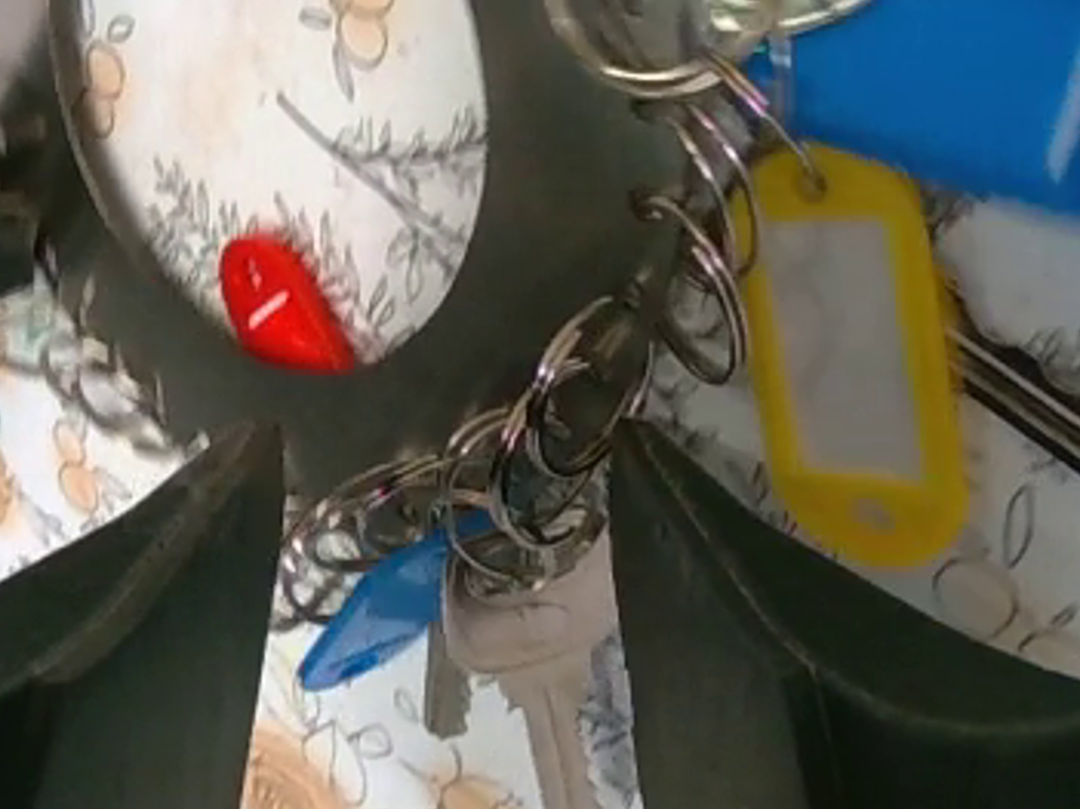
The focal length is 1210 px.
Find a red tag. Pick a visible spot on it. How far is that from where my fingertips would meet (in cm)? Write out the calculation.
Where the fingertips would meet: pixel (442, 446), depth ≈ 14.9 cm
Red tag: pixel (284, 324), depth ≈ 18.6 cm
Ahead = object depth - fingertip depth = 18.6 - 14.9 = 3.7 cm
Right of the fingertips ≈ -2.4 cm
Down from the fingertips ≈ -1.4 cm
Straight-line distance = √(ahead² + right² + down²) = √(3.7² + (-2.4)² + (-1.4)²) = 4.6 cm
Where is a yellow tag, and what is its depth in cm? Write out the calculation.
Pixel: (844, 293)
Edges: (824, 148), (876, 563)
Span in pixels = √((876 - 824)² + (563 - 148)²) = 418 px
Physical span ≈ 4.8 cm
Distance from the camera = focal length · physical span / span in pixels = 1210 · 4.8 / 418 = 13.9 cm
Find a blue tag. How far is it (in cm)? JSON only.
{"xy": [1010, 75], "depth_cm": 11.0}
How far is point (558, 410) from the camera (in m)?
0.153
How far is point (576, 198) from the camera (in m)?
0.147
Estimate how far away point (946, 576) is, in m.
0.134
